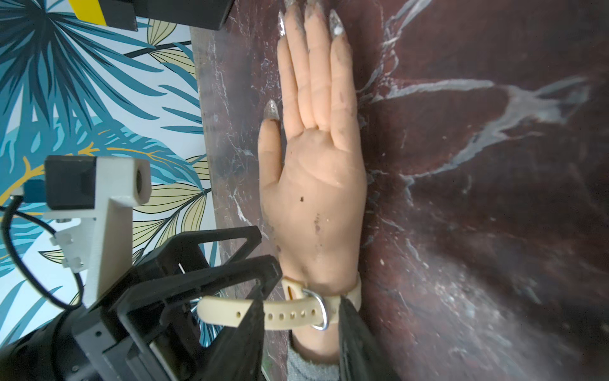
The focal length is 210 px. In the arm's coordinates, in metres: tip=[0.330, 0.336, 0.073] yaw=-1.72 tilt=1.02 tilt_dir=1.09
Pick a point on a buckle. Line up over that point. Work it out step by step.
Buckle: at (318, 310)
Going straight down, the gripper lands at: (387, 267)
Offset right in the image: about -0.010 m
Offset up in the image: about -0.016 m
Image right, in the arm's axes = (cos(yaw), sin(yaw)) = (cos(-1.72), sin(-1.72)) = (-0.149, -0.989)
Image up, in the arm's axes = (-sin(yaw), cos(yaw)) = (0.989, -0.149)
Move = offset right * image right + offset up * image up = -0.010 * (-0.149, -0.989) + (-0.016) * (0.989, -0.149) = (-0.014, 0.012) m
Target = tip + move = (0.330, 0.336) + (-0.014, 0.012) = (0.316, 0.348) m
Distance to move = sqrt((-0.014)^2 + 0.012^2) = 0.018 m
Lined up already (within 0.02 m)? 0.018 < 0.02, so yes
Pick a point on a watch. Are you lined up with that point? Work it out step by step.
Watch: at (284, 315)
Going straight down, the gripper lands at: (387, 267)
Offset right in the image: about -0.017 m
Offset up in the image: about -0.016 m
Image right, in the arm's axes = (cos(yaw), sin(yaw)) = (cos(-1.72), sin(-1.72)) = (-0.149, -0.989)
Image up, in the arm's axes = (-sin(yaw), cos(yaw)) = (0.989, -0.149)
Move = offset right * image right + offset up * image up = -0.017 * (-0.149, -0.989) + (-0.016) * (0.989, -0.149) = (-0.013, 0.019) m
Target = tip + move = (0.330, 0.336) + (-0.013, 0.019) = (0.317, 0.355) m
Distance to move = sqrt((-0.013)^2 + 0.019^2) = 0.023 m
Lined up (within 0.02 m)? 0.023 >= 0.02, so no
